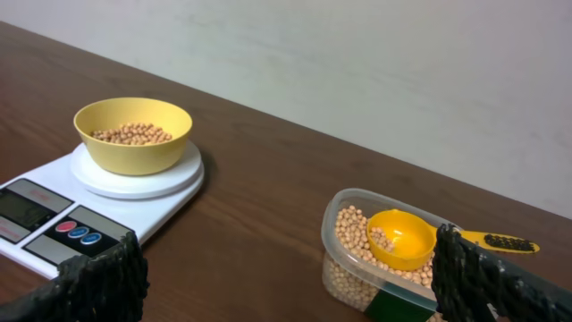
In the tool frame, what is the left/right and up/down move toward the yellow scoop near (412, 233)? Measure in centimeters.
Right by 13.7 cm; down by 12.9 cm.
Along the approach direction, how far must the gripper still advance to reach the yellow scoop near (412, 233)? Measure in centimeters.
17.7 cm.
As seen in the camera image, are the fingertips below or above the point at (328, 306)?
Above.
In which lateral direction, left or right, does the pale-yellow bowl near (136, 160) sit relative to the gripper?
Left.
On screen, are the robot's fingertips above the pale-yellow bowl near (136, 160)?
No.
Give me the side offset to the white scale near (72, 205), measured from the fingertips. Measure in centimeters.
Left by 20.7 cm.
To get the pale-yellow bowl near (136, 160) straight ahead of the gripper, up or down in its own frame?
Down.
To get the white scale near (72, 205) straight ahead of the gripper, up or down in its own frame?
Down.
